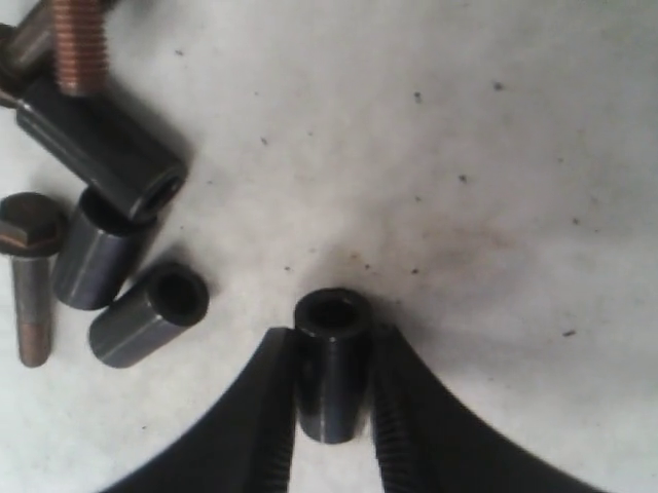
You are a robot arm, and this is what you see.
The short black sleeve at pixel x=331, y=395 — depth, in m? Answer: It's about 0.110 metres away.
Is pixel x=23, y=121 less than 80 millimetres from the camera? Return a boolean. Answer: false
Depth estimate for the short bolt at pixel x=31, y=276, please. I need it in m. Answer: About 0.148 metres from the camera.
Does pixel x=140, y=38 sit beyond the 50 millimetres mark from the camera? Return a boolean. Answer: true
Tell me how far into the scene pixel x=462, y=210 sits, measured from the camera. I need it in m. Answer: That's 0.100 metres.
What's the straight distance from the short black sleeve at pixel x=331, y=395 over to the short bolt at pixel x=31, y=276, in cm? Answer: ~9.8 centimetres
